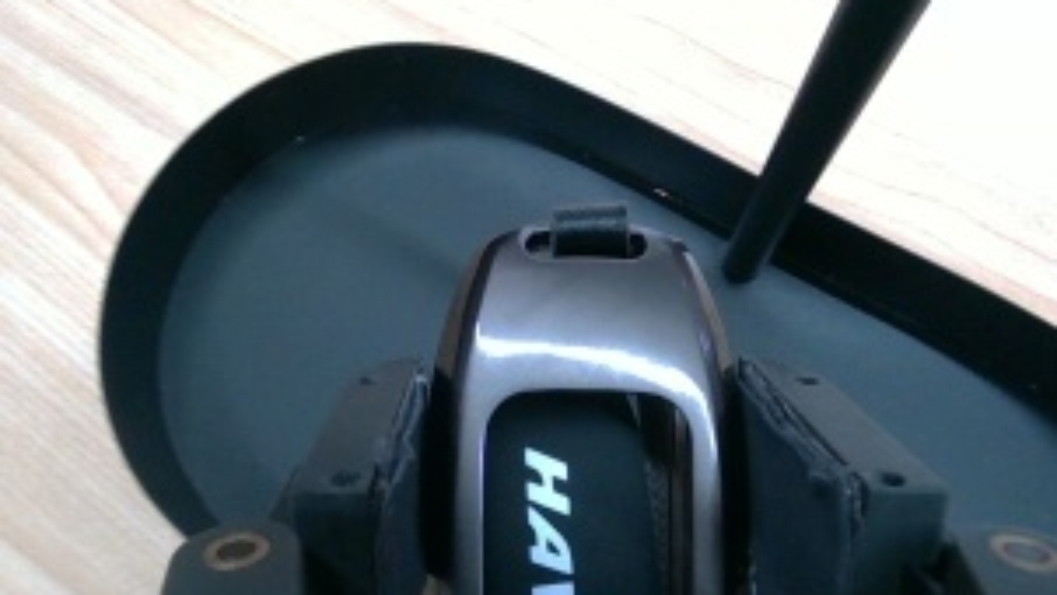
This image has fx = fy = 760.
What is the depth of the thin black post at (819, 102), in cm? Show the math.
True size ≈ 1.1 cm
Opposite edges: (798, 89), (852, 123)
Size in pixels = sqrt((852 - 798)^2 + (123 - 89)^2) = 64 px
Distance = focal length * true size / size in pixels = 760 * 1.1 / 64 = 13.1 cm
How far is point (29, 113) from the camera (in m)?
0.255
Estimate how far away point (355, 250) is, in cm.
23.3
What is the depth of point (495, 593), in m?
0.086
